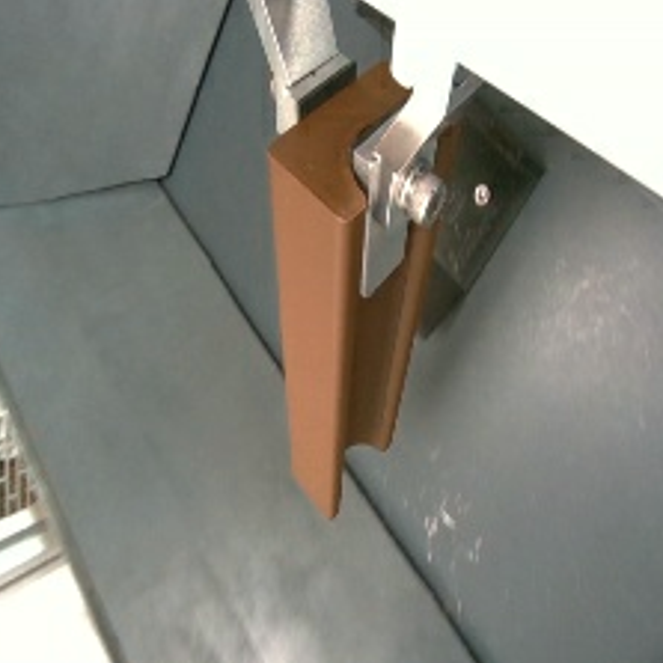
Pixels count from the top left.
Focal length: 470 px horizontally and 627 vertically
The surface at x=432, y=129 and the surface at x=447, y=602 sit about 324 millimeters from each other.
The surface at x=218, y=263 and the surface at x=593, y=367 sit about 328 millimeters from each other.
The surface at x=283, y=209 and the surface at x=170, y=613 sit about 315 millimeters from each other.
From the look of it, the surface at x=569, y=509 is 304 millimeters from the camera.
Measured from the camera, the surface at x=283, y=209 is 123 millimeters away.
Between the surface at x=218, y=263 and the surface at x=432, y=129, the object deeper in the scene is the surface at x=218, y=263.
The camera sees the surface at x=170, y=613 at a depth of 352 millimeters.
